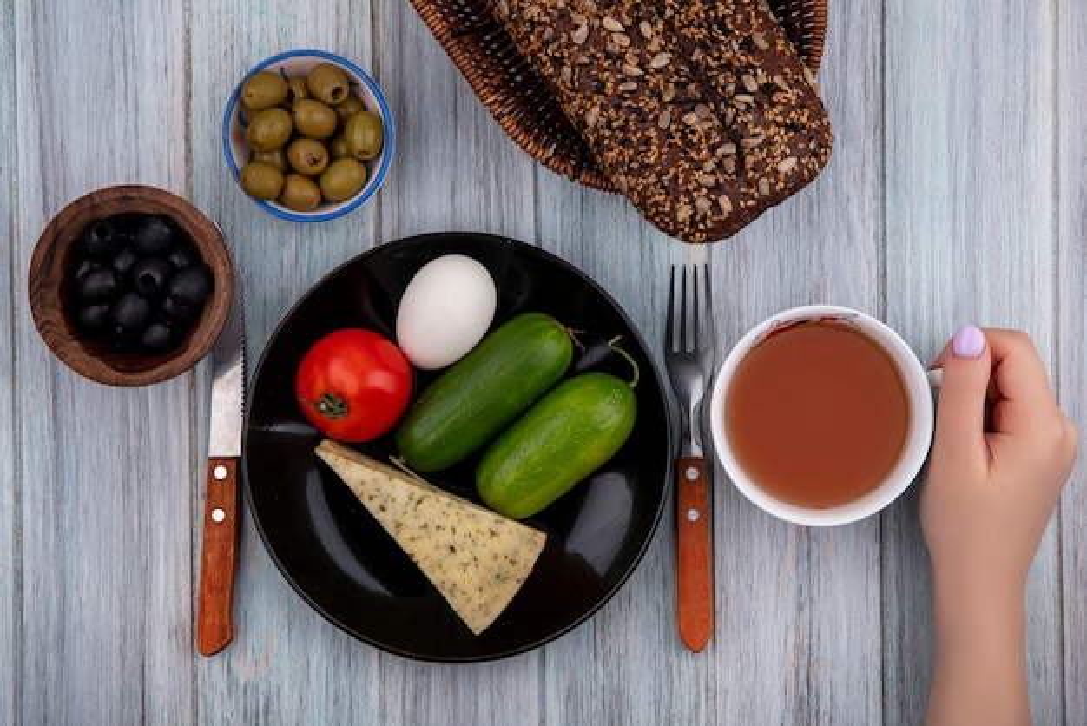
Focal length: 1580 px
I need the width of the black plate at pixel (362, 546). Use mm. Number only. -> 222
Edge to edge, how wide is the white cup of tea at pixel (822, 415)? Use mm. Number only. -> 113
Let me know the depth of the white cup of tea at pixel (822, 415). Use mm. Number only. -> 810
Distance of the fork at pixel (690, 452) from the lens? Use mm. Number only. -> 836
Figure out the length of the cheese wedge at pixel (443, 535). Use mm. Number only. -> 128
Q: distance between the cheese wedge at pixel (443, 535) and the black plate at pixel (362, 546)? Use mm. Number only. -> 49
